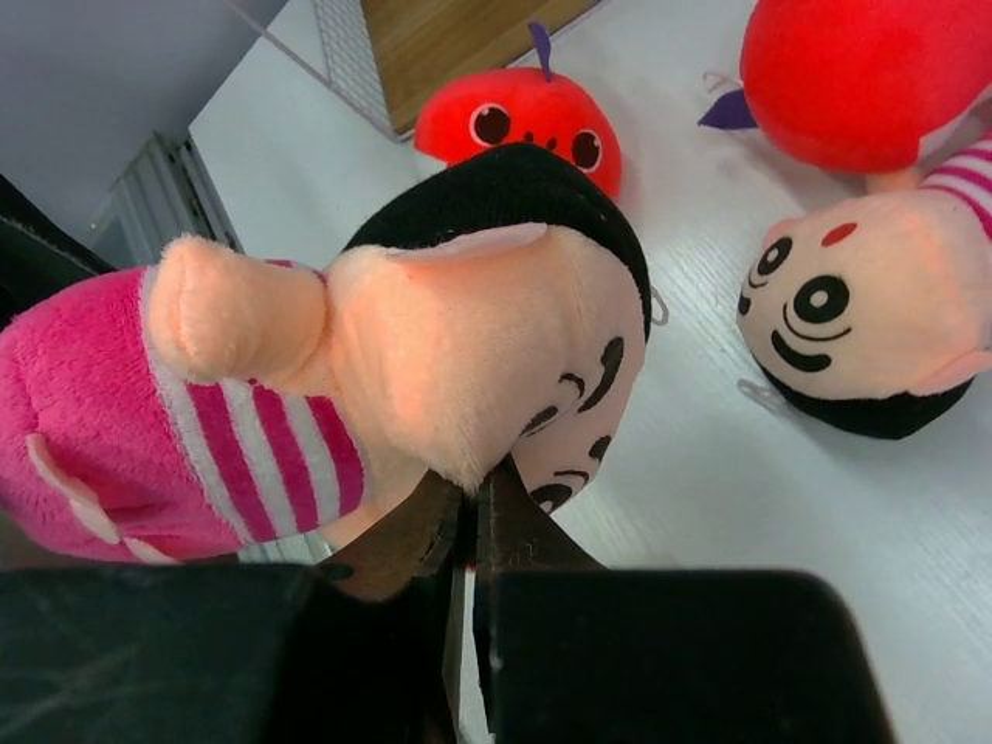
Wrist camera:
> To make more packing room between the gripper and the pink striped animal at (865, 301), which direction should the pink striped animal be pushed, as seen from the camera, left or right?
Right
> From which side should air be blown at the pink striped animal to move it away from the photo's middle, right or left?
Left
